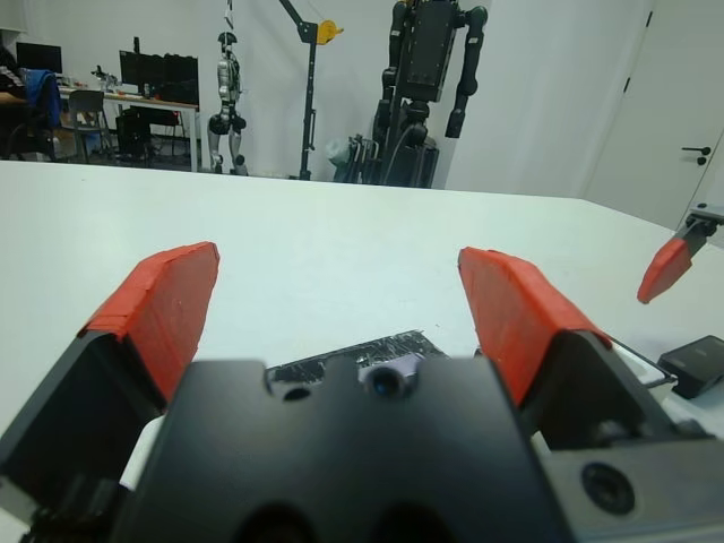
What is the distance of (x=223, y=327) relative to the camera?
0.225 metres

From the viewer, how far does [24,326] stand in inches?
7.72

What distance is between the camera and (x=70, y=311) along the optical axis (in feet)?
0.707
